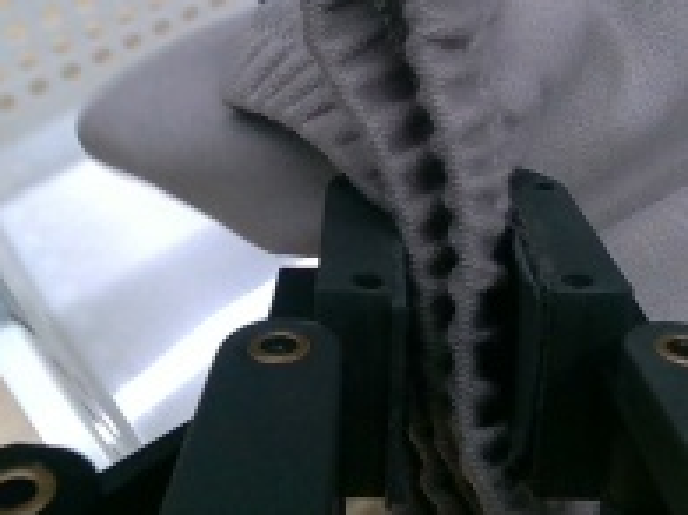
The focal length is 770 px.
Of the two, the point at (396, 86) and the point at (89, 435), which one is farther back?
the point at (89, 435)
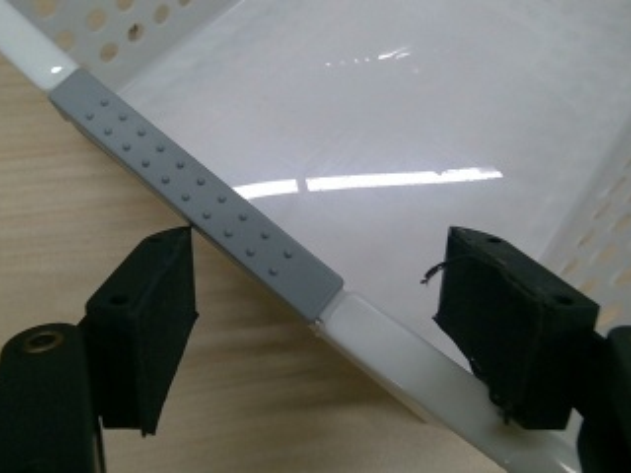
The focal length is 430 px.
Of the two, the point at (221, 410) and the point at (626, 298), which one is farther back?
the point at (221, 410)
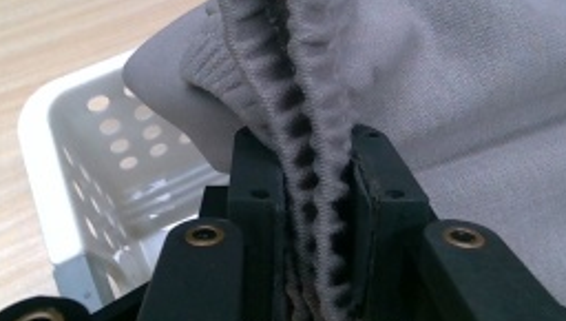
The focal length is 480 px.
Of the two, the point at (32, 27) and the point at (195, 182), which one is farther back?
the point at (32, 27)
